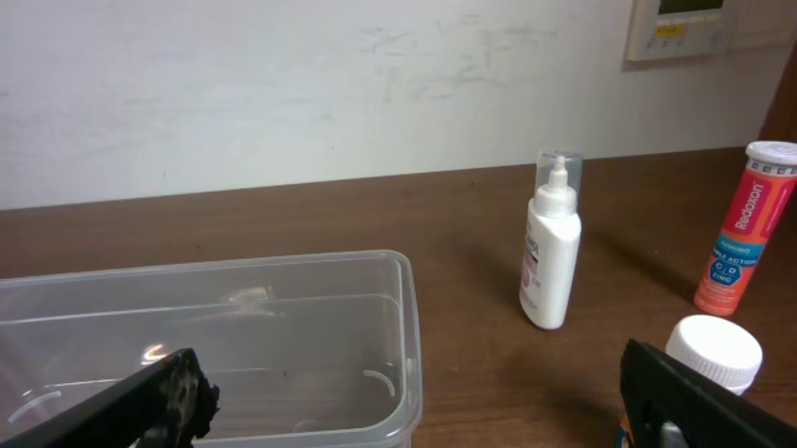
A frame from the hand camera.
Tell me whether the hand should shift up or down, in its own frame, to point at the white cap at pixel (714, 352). down
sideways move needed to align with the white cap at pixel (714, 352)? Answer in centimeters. right: 13.0cm
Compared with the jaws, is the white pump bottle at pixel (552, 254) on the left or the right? right
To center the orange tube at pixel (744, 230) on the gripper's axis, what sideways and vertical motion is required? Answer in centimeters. right: 25.0cm; down: 5.4cm
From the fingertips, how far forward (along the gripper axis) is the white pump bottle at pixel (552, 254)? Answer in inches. 7.1in
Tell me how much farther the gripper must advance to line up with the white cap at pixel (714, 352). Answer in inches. 2.2in
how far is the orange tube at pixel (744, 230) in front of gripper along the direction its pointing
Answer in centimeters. 18.9cm
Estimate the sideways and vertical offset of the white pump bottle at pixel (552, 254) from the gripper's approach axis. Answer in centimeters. right: 11.1cm; down: 6.9cm
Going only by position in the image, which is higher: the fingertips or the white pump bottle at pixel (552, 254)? the white pump bottle at pixel (552, 254)
